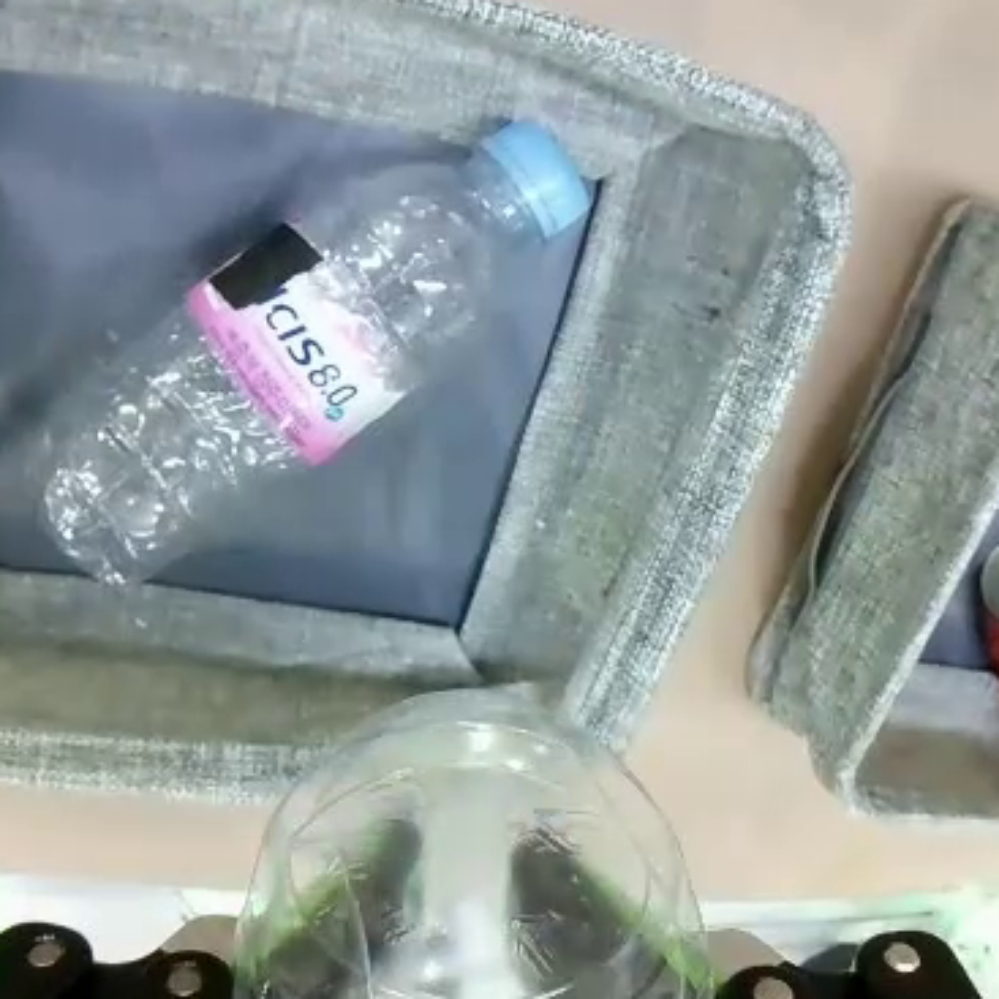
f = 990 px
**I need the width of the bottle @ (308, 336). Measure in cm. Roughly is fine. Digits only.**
6

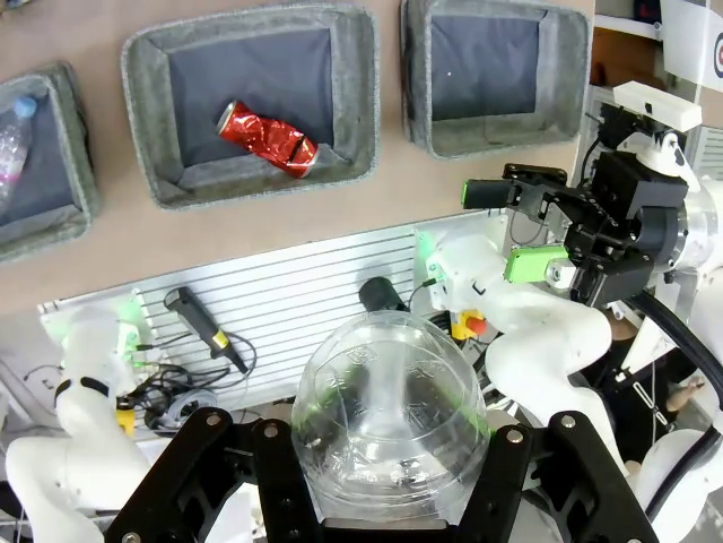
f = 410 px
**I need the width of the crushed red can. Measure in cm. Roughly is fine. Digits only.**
5

